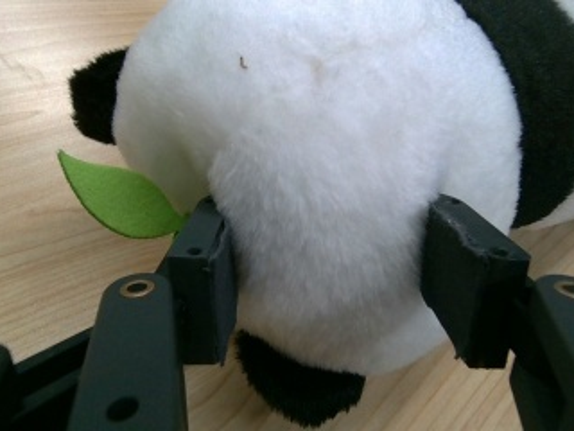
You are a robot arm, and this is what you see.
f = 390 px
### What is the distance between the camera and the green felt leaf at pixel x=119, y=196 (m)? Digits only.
0.112

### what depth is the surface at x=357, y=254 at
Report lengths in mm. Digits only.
84

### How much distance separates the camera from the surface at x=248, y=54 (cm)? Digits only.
8.3

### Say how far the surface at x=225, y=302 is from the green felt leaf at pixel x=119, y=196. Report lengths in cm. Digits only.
5.4

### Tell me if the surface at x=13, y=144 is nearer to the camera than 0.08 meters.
No.

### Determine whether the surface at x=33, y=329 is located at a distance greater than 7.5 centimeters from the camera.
Yes.

